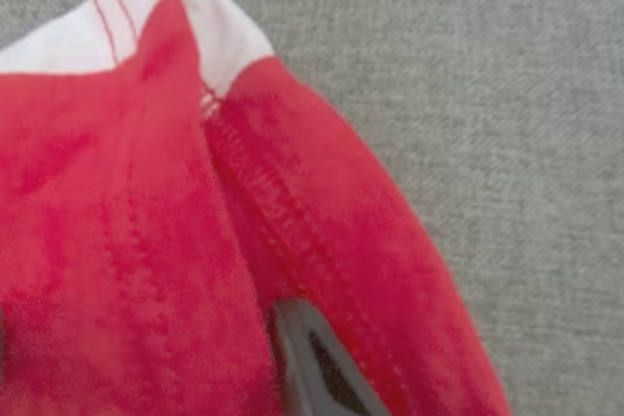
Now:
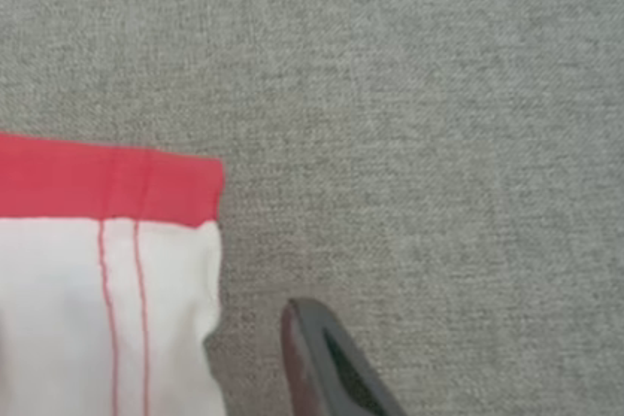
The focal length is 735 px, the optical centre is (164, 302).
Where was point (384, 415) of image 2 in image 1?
on the gripper
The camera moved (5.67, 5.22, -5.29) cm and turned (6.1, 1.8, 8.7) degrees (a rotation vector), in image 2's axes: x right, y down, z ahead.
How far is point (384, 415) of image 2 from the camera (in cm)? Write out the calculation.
In image 1: it moves with the camera, so can't triangulate
Depth ≈ 8.8 cm
